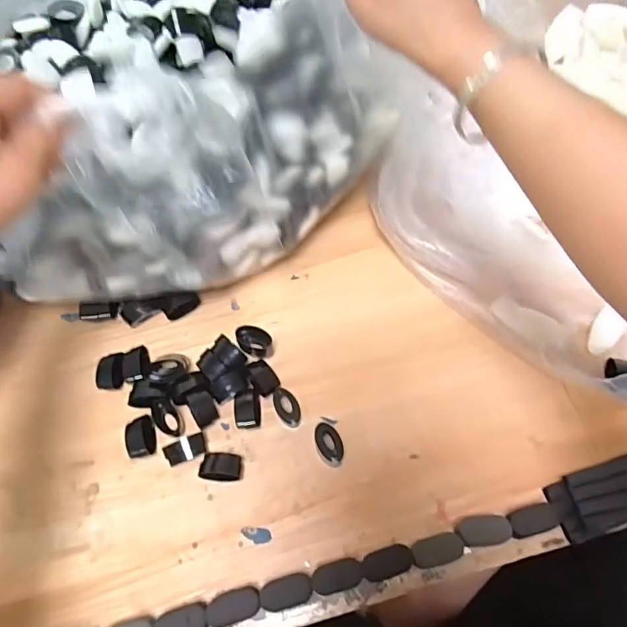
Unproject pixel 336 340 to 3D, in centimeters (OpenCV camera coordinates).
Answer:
(2.1, 2.5, 44.5)

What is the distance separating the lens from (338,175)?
44.6 cm

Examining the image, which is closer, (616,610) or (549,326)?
(549,326)

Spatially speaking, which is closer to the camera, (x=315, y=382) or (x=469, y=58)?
(x=469, y=58)

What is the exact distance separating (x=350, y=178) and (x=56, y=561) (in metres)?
0.412

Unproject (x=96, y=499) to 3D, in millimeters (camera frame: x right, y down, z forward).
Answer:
(-175, 150, 388)

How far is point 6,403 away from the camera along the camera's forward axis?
1.383ft

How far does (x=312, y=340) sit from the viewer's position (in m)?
0.445

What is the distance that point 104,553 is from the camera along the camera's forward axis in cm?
36.9

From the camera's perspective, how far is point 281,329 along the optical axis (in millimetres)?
449

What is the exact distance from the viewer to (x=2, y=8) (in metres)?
0.529

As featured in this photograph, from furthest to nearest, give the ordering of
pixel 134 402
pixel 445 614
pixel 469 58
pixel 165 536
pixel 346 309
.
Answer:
pixel 445 614 > pixel 346 309 > pixel 134 402 > pixel 165 536 > pixel 469 58

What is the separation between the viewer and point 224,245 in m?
0.413

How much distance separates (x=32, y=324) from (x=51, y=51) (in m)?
0.268

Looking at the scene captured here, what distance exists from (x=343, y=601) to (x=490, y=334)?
0.249 metres

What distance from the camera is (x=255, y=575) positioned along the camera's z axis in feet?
1.174

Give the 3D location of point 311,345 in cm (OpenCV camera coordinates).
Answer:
(-0.2, 2.9, 44.3)

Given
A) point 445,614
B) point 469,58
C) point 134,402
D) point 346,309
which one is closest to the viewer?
point 469,58

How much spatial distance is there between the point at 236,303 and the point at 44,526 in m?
0.240

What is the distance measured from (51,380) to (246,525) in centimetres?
22.1

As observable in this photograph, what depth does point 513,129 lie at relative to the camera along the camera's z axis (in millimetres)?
257

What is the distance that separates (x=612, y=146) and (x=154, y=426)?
0.369 meters

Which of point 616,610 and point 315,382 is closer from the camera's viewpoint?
point 315,382
